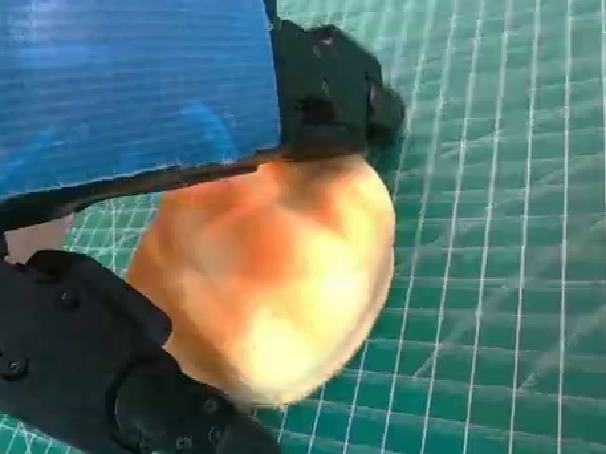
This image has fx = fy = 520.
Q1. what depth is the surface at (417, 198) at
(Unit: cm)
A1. 16.8

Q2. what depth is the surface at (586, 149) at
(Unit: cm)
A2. 15.4

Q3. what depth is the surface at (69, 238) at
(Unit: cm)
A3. 23.4

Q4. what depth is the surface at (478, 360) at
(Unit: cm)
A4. 13.2

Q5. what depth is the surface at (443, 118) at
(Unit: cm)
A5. 18.3

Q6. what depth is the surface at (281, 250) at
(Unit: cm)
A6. 12.1

